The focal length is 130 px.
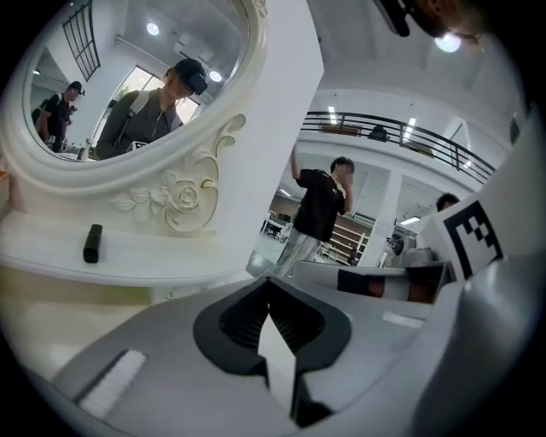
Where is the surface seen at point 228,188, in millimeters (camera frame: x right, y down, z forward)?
(-109, -74, 327)

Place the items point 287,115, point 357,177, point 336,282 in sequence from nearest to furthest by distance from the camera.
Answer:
point 336,282 < point 287,115 < point 357,177

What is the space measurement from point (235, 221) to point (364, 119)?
3.428 m

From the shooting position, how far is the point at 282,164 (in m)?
0.558

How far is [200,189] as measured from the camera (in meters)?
0.261

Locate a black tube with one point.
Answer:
[91, 243]

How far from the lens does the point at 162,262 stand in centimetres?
16.0

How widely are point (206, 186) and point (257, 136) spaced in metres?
0.219

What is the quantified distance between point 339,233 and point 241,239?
16.105 feet

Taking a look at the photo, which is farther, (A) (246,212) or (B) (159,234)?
(A) (246,212)

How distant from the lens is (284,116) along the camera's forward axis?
1.406ft

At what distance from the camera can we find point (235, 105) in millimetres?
227

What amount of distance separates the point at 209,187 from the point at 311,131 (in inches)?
122.54

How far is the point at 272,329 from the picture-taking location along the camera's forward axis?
220 millimetres

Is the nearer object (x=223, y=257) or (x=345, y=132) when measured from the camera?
(x=223, y=257)

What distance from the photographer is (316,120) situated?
251.8 cm

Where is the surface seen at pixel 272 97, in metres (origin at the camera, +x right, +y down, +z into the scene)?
(0.010, -0.386, 0.331)

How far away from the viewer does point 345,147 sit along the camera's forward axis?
193.2 cm
